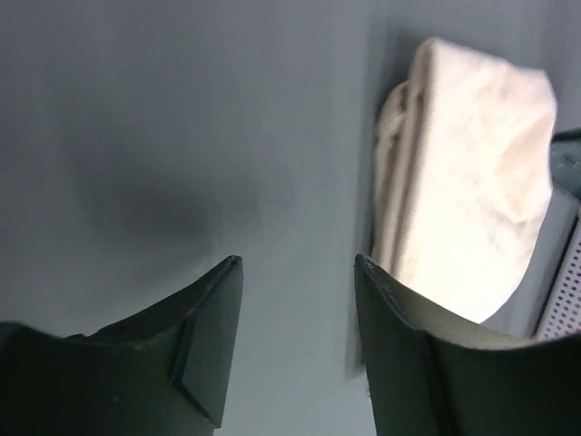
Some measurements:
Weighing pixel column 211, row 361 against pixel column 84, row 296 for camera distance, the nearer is pixel column 211, row 361.
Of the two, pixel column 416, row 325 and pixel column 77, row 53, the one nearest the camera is pixel column 416, row 325.
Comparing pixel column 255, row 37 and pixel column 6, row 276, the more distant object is pixel column 255, row 37.
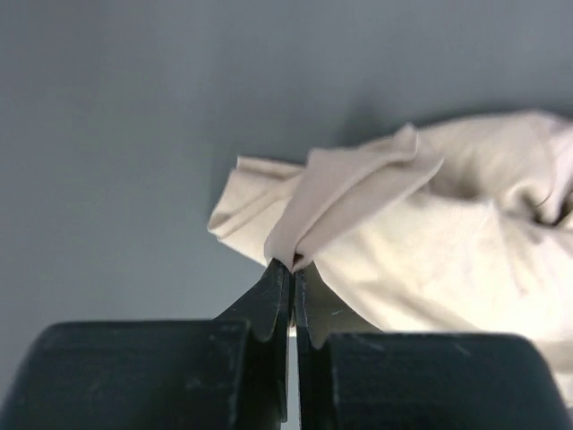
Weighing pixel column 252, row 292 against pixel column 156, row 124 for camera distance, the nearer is pixel column 252, row 292.
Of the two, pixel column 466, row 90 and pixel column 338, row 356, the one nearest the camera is pixel column 338, row 356.
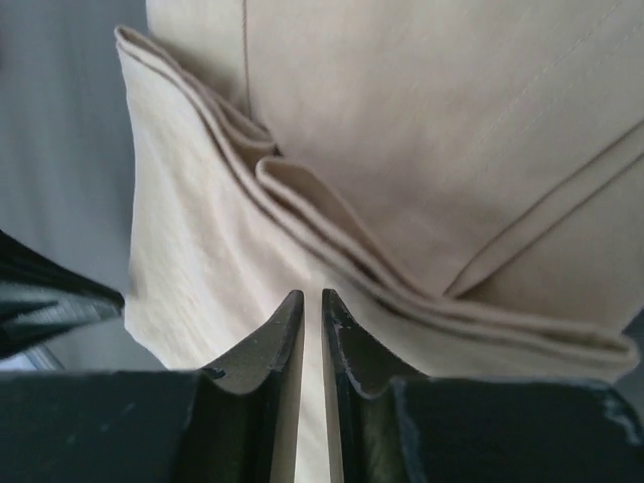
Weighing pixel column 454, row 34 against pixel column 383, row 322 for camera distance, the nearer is pixel column 454, row 34.
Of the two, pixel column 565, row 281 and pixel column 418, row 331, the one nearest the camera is pixel column 565, row 281.
